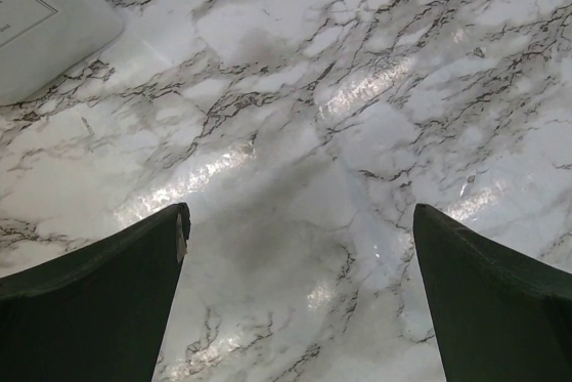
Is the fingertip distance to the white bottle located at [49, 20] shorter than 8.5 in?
yes
